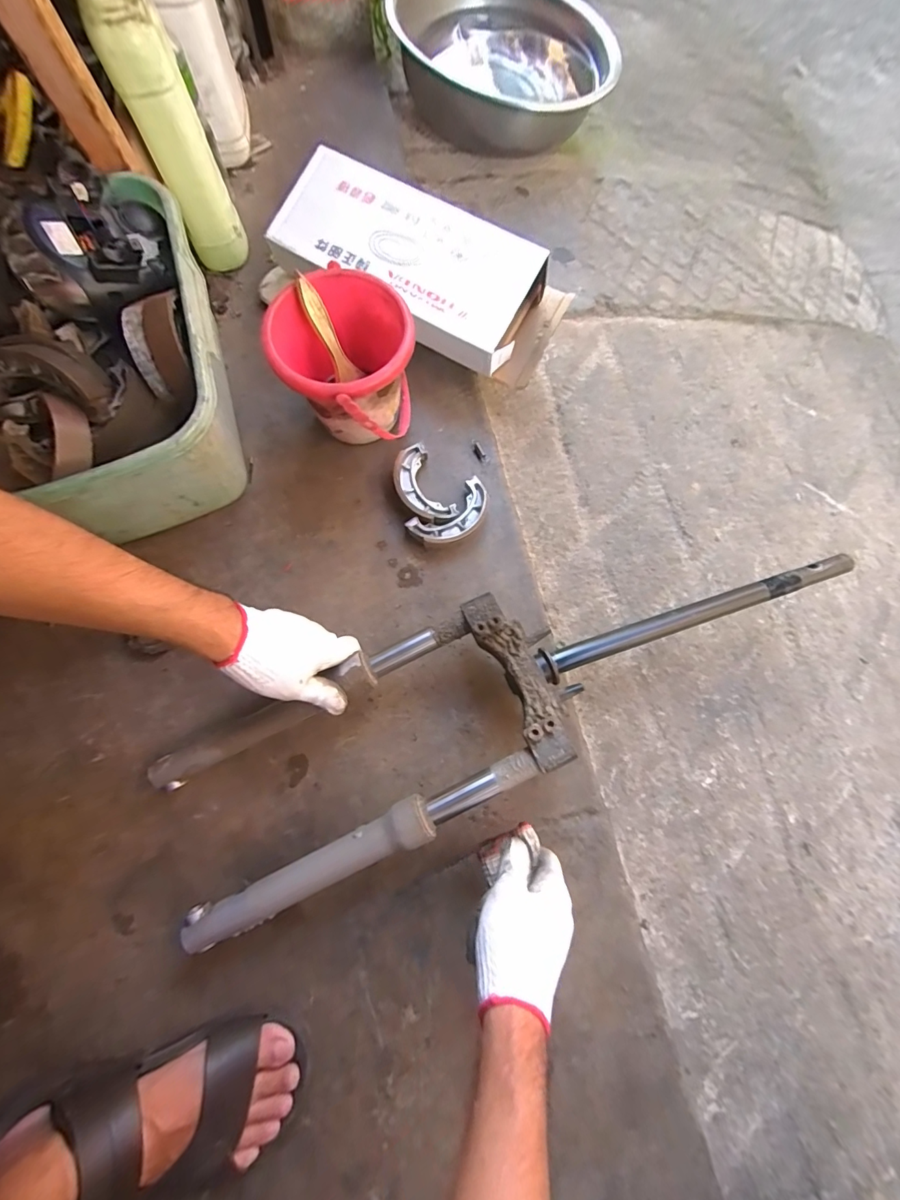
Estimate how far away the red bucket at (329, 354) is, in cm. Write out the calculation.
Edge pixels: (342, 268), (342, 443)
True span across the view ≈ 20.1 cm
Span in the image = 443 - 268 = 175 px
Focal length ≈ 450 px
Distance from the camera = focal length · true span / span in the image = 450 · 20.1 / 175 = 51.7 cm
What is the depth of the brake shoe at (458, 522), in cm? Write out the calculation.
Edge pixels: (413, 538), (486, 489)
True span across the view ≈ 10.6 cm
Span in the image = √((486 - 413)² + (538 - 489)²) = 88 px
Distance from the camera = focal length · true span / span in the image = 450 · 10.6 / 88 = 54.2 cm
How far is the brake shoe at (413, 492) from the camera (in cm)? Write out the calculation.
Edge pixels: (406, 447), (447, 522)
True span across the view ≈ 10.5 cm
Span in the image = √((447 - 406)² + (522 - 447)²) = 85 px
Distance from the camera = focal length · true span / span in the image = 450 · 10.5 / 85 = 55.6 cm
